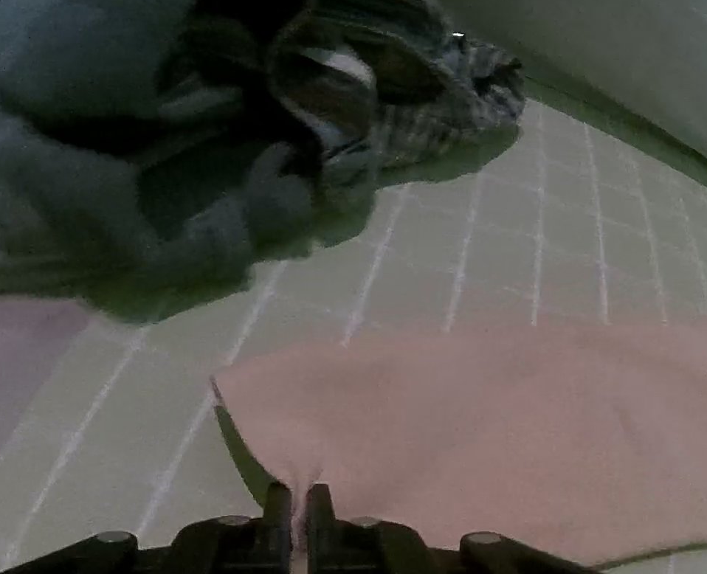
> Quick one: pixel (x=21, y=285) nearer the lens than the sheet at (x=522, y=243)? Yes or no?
Yes
